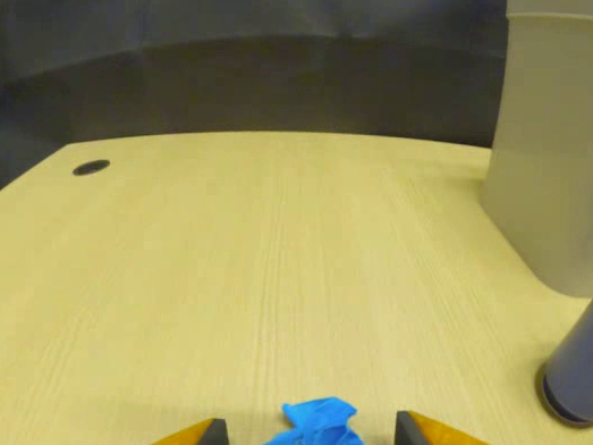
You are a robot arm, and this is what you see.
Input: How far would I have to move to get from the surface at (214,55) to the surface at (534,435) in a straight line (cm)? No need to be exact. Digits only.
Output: 65
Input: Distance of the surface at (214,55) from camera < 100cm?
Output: Yes
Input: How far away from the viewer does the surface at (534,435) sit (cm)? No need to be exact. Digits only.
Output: 14
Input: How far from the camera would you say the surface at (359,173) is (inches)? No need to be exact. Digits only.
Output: 18
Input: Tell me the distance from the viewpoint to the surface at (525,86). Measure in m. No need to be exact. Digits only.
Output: 0.28
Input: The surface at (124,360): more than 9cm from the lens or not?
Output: Yes
